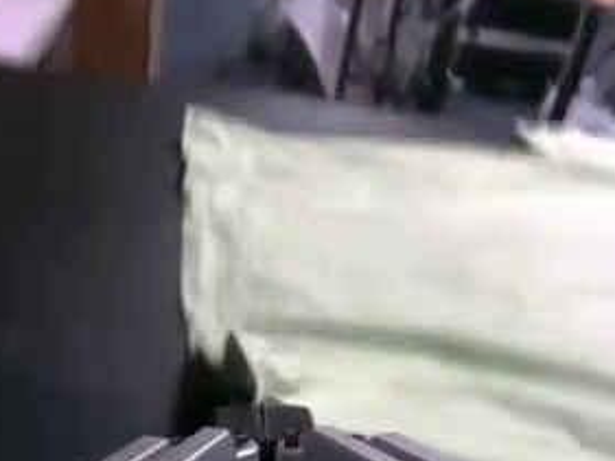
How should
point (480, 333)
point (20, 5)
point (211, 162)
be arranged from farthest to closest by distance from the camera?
point (20, 5) > point (211, 162) > point (480, 333)

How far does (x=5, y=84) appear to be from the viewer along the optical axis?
0.613m

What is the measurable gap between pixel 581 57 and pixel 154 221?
238.4 cm

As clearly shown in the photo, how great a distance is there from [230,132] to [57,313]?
0.926 feet

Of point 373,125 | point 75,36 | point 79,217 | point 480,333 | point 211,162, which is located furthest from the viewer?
point 75,36

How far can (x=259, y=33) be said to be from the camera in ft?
13.026

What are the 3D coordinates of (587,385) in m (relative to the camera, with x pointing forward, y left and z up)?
(0.362, -0.134, -0.075)

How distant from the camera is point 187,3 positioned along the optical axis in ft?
15.739

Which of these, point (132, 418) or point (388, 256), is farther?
point (388, 256)

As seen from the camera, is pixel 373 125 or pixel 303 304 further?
pixel 373 125

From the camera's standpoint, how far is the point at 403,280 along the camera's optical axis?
42.8 centimetres

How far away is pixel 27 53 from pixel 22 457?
1.981ft

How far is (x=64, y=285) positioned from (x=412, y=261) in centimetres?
21.1

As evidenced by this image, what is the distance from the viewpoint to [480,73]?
4215mm

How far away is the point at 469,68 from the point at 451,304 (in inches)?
158.05

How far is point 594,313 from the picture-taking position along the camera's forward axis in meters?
0.432

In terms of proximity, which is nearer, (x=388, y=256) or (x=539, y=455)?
(x=539, y=455)

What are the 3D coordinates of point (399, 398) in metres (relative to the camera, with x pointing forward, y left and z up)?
(0.328, -0.040, -0.076)

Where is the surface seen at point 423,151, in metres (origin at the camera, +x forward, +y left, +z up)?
(0.629, -0.097, 0.067)

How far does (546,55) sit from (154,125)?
3.886 metres

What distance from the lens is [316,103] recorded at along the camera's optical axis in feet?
2.339

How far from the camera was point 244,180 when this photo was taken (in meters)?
0.516

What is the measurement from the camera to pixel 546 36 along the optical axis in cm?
407.7
